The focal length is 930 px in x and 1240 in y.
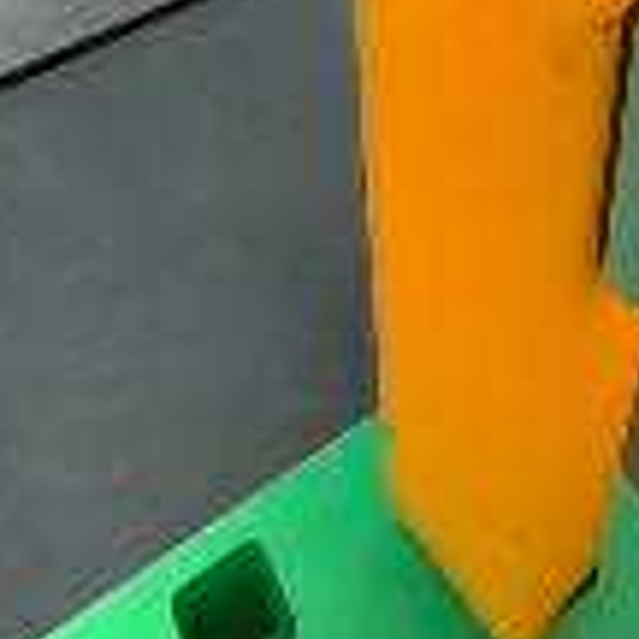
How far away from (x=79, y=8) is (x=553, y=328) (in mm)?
337

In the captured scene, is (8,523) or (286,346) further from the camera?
(286,346)

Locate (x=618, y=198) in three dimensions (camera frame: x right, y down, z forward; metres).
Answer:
(0.042, -0.013, 0.125)

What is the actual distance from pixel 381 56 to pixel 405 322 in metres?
0.053

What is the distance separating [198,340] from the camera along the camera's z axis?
14.21 inches

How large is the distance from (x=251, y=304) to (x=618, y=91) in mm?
260

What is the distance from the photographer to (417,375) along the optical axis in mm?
199

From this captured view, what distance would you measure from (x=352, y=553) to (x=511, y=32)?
16.1 centimetres

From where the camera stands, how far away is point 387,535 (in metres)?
0.262

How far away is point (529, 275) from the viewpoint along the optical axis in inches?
5.76

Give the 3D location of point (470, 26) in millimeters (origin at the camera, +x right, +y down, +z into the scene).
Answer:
(21, -31, 127)

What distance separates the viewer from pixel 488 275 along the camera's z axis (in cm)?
15.6

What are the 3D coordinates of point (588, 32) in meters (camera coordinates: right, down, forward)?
(0.033, -0.027, 0.109)

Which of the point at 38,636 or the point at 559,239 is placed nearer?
the point at 559,239

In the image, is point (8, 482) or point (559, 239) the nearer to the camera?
point (559, 239)

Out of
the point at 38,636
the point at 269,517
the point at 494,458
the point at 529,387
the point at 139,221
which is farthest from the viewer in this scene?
the point at 139,221

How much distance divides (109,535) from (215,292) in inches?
3.22

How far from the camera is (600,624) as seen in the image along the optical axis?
0.798 ft

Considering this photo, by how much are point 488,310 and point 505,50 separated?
0.155 feet

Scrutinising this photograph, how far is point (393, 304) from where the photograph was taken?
0.191m

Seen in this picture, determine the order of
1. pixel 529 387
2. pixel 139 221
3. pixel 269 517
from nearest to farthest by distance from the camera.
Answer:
1. pixel 529 387
2. pixel 269 517
3. pixel 139 221

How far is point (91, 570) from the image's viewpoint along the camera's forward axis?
1.057ft

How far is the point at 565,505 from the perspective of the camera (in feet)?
0.632
